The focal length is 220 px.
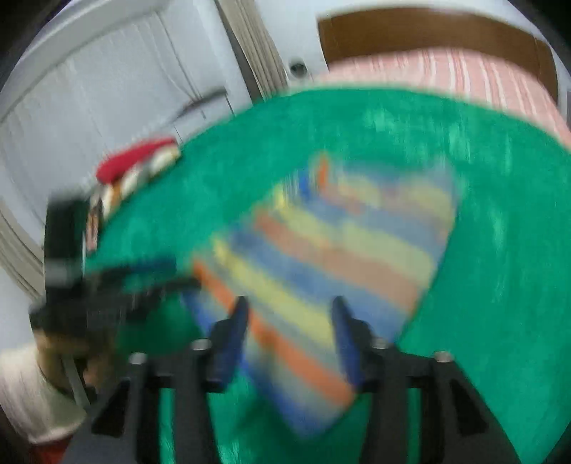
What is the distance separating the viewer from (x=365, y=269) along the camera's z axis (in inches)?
6.41

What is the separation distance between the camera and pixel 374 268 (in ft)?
0.525

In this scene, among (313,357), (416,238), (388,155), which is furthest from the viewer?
(388,155)

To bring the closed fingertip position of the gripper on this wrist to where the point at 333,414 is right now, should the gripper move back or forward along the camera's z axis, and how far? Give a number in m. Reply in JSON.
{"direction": "back", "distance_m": 0.025}

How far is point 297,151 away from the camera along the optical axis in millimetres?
376

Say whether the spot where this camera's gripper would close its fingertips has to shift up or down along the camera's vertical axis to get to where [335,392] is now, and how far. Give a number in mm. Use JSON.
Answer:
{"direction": "down", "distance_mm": 56}

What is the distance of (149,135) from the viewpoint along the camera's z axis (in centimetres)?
180.4

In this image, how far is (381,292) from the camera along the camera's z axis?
0.480ft

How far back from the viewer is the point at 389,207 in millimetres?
195

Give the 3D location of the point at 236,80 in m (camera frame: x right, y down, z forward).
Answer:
(-0.565, -1.816, 1.885)

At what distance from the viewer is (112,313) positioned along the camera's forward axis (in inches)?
5.15

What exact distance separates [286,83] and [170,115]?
1.374m

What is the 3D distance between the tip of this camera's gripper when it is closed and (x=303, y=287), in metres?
0.044

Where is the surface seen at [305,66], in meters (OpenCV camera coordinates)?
(0.180, -1.787, 1.671)

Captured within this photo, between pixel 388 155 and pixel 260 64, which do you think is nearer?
pixel 388 155

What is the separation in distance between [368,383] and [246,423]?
110mm

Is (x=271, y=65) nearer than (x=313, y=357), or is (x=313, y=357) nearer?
(x=313, y=357)

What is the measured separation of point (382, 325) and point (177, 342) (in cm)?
18.1

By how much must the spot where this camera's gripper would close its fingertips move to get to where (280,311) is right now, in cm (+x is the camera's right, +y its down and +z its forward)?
(-0.6, 1.4, 3.4)

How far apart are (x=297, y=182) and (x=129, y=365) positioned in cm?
25.1

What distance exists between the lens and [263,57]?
173.2cm

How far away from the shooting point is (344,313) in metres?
0.102

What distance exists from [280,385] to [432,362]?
0.329ft

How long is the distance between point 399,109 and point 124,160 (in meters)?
0.857

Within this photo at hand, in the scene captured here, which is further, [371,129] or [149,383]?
[371,129]

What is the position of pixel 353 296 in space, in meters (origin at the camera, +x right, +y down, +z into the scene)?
(0.048, 0.037, 0.152)

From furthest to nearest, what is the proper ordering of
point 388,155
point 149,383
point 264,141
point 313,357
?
1. point 264,141
2. point 388,155
3. point 313,357
4. point 149,383
